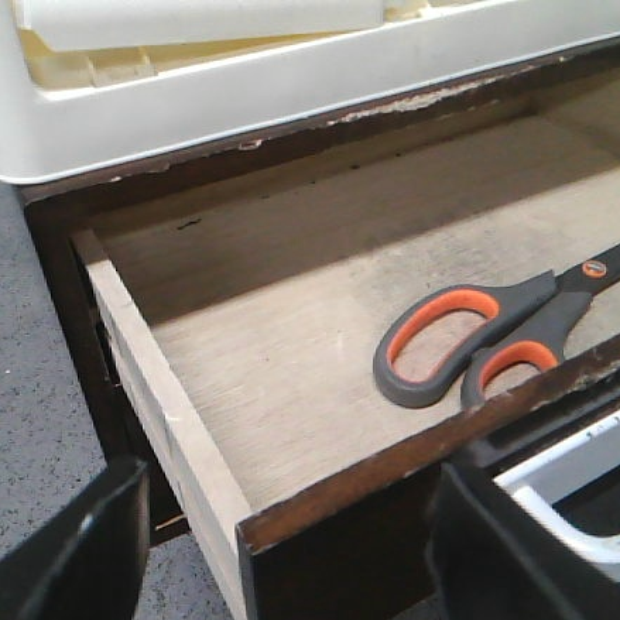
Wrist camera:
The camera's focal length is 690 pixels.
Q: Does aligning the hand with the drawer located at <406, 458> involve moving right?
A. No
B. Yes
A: B.
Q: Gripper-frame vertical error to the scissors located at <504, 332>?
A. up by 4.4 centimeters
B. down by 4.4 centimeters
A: B.
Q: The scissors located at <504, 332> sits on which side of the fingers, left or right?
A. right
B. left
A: A.
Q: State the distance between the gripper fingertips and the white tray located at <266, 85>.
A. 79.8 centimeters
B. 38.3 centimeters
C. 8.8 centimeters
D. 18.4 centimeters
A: D.
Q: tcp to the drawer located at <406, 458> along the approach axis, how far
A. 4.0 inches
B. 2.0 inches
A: B.
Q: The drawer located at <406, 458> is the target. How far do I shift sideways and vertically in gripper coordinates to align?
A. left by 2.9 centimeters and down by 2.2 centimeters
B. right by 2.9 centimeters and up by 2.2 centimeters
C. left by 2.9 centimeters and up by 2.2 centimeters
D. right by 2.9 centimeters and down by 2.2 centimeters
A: D.
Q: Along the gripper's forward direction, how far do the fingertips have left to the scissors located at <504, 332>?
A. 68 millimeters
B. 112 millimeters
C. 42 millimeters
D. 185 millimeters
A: D.
